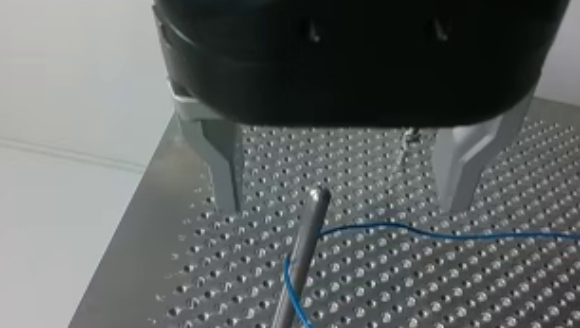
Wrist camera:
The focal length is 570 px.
Based on this photo, what's the distance between the upright metal post @ column 298, row 283 and the spot at pixel column 345, row 188? Report lengths in cm. A rough figure will do. -> 23
More than 22 cm between the camera and the spot at pixel column 241, row 239? Return a boolean. -> True
Where along the depth axis is the upright metal post @ column 298, row 283, counting from the camera? Report lengths in cm. A rough figure will do. -> 31
what is distance of the perforated table @ column 554, row 323 to the camera
Report lengths in cm. A rough figure will do. -> 45
Give the depth of the spot at pixel column 124, row 179 relative to the camera. Report lengths in cm. A rough figure will do. -> 146
Depth estimate for the spot at pixel column 345, row 188, please. Report lengths in cm. A rough figure will do. -> 54
Is the spot at pixel column 95, row 95 at less than 300 cm from the camera? Return a boolean. -> True
